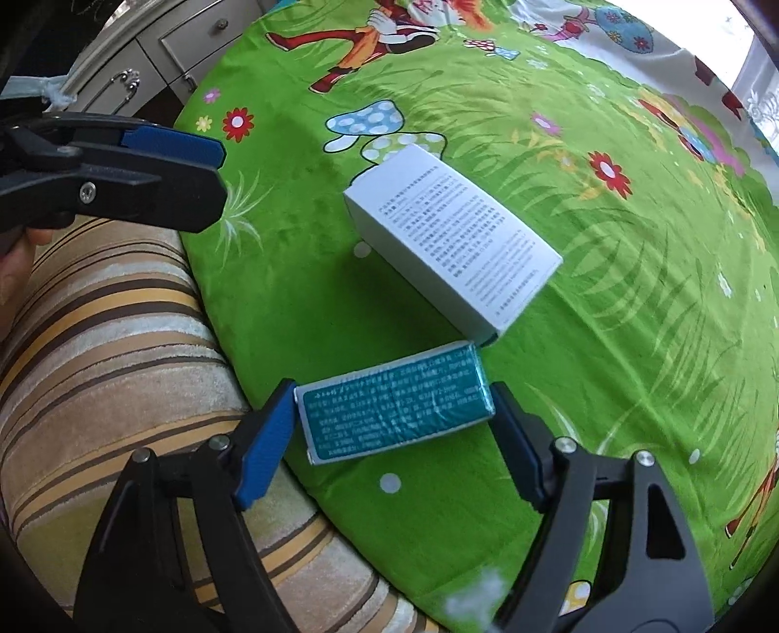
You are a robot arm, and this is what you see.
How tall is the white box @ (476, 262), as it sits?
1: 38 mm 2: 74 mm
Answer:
1
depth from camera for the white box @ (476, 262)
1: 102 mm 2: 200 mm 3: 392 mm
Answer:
1
